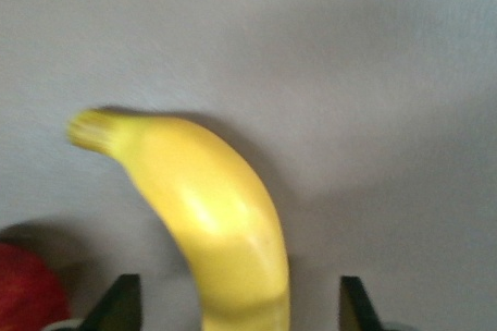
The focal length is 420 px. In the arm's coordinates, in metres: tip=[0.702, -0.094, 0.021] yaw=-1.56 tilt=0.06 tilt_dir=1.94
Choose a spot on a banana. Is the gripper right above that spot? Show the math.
Banana: at (219, 228)
Going straight down, the gripper lands at: (239, 305)
Gap right in the picture ≈ -0.005 m
Gap up in the picture ≈ 0.034 m
Picture right, in the arm's axes = (cos(yaw), sin(yaw)) = (cos(-1.56), sin(-1.56)) = (0.011, -1.000)
Picture up, in the arm's axes = (-sin(yaw), cos(yaw)) = (1.000, 0.011)
Move = gap right × picture right + gap up × picture up = -0.005 × (0.011, -1.000) + 0.034 × (1.000, 0.011) = (0.034, 0.005) m
New position = tip + move = (0.702, -0.094) + (0.034, 0.005) = (0.736, -0.089) m
Distance to move = √(0.034² + 0.005²) = 0.034 m
Lined up (within 0.02 m)? 0.034 ≥ 0.02, so no
